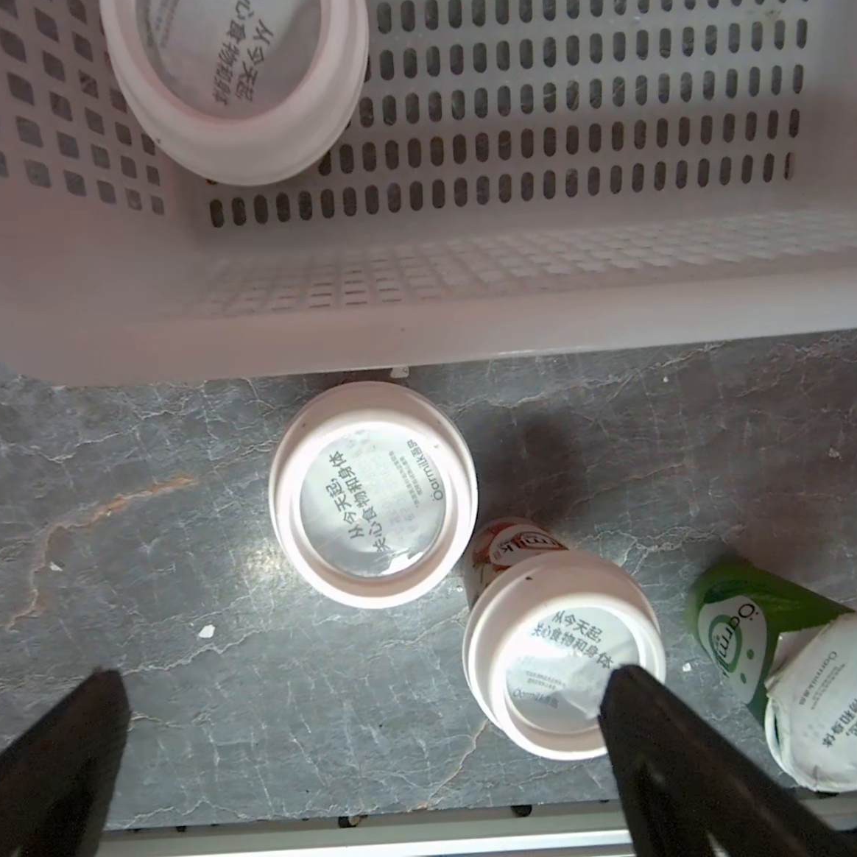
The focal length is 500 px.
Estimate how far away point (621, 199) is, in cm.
21.5
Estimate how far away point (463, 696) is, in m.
0.27
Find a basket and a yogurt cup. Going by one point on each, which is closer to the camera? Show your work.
Basket: pixel (657, 159), depth: about 21.2 cm
Yogurt cup: pixel (564, 619), depth: about 18.3 cm
Compare the depths: 18.3 < 21.2
Closer: yogurt cup
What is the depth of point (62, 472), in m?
0.24
